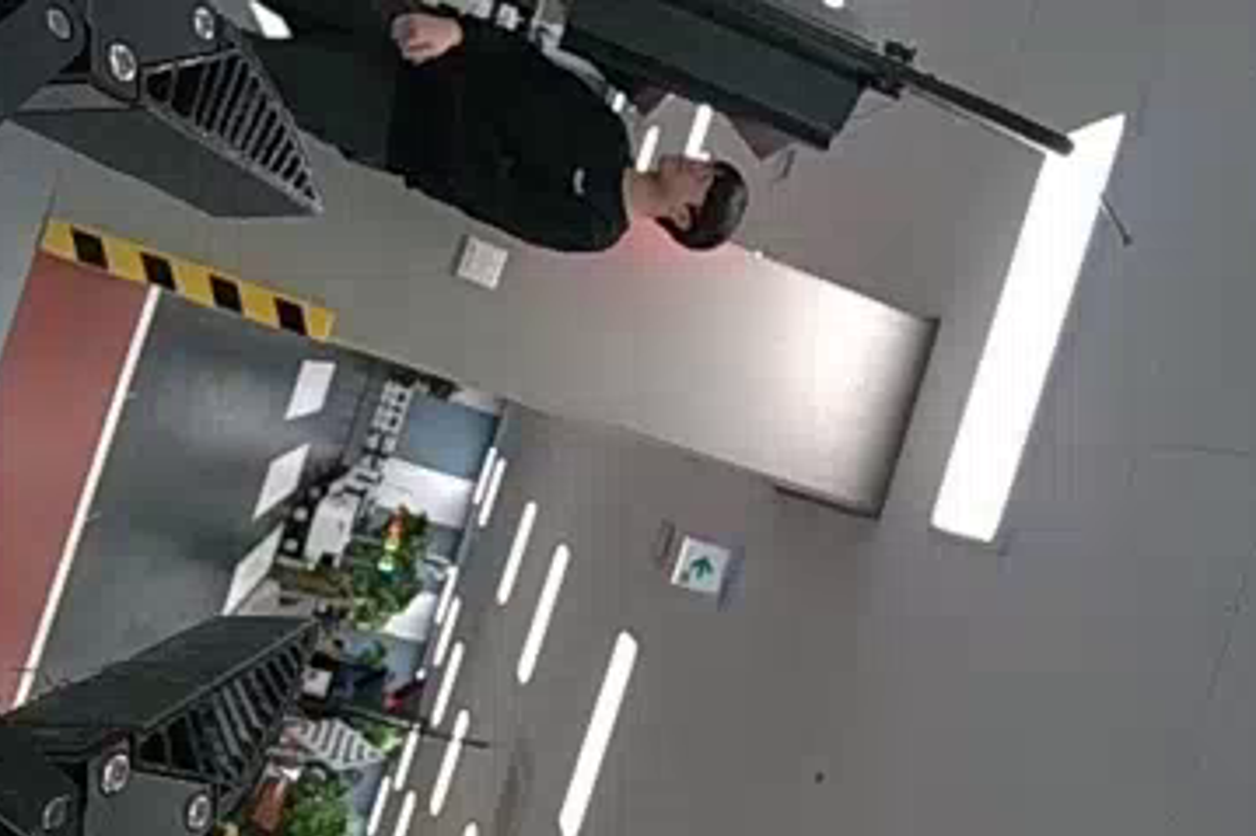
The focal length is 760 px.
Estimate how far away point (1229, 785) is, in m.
1.358
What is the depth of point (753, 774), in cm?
285.0
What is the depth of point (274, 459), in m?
6.587
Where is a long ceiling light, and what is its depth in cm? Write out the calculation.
Location: (1030, 334)
Edges: (960, 533), (1091, 123)
Span in pixels = sqrt((1091 - 960)**2 + (533 - 123)**2) = 430 px
Actual span ~ 122.7 cm
Distance = focal length * actual span / span in pixels = 760 * 122.7 / 430 = 216.9 cm
